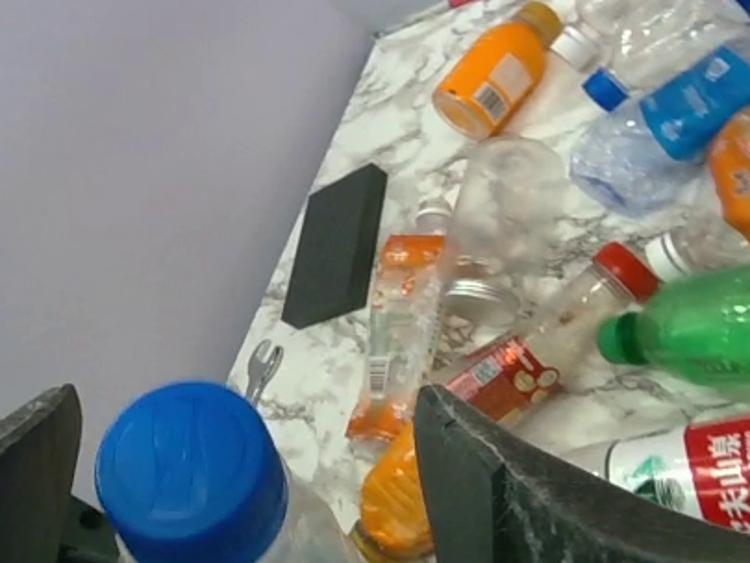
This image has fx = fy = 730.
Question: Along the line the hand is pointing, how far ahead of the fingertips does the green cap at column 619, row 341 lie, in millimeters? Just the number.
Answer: 178

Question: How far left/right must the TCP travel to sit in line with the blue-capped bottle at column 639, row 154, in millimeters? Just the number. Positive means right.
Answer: 243

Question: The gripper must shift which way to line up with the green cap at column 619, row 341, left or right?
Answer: right

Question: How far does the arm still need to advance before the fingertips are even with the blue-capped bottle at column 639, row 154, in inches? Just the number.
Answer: 11.5

